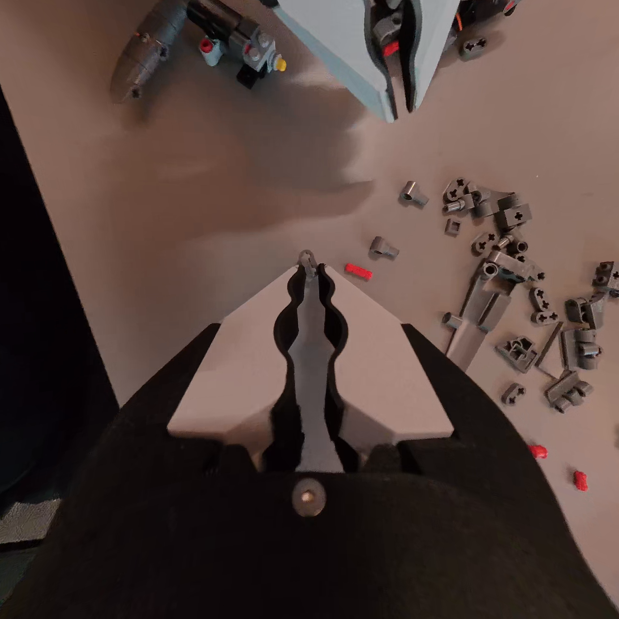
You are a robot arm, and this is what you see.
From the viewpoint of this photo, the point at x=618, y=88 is 17.4cm away.
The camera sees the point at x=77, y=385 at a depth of 26.2cm.
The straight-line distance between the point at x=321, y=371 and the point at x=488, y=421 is 10.6cm.
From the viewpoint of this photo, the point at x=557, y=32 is 16.8cm away.
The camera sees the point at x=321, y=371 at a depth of 16.7cm.
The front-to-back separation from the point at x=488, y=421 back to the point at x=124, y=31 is 7.6cm.
